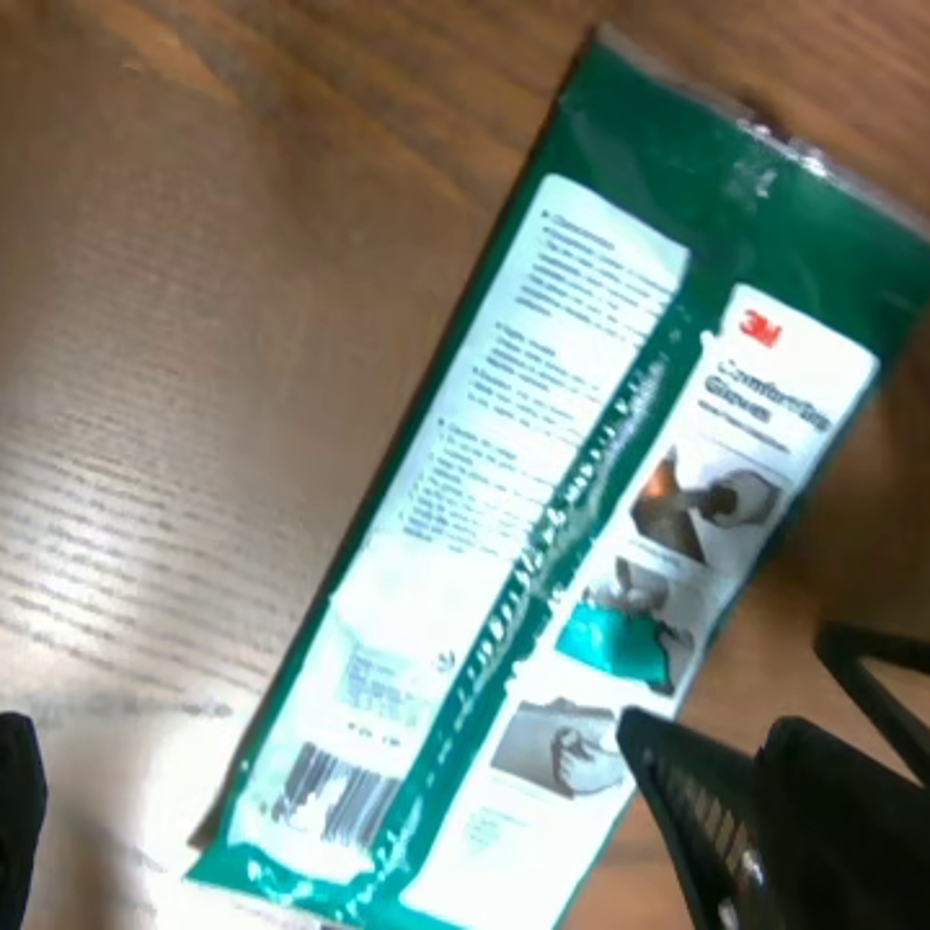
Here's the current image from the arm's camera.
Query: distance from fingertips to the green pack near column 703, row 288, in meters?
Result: 0.210m
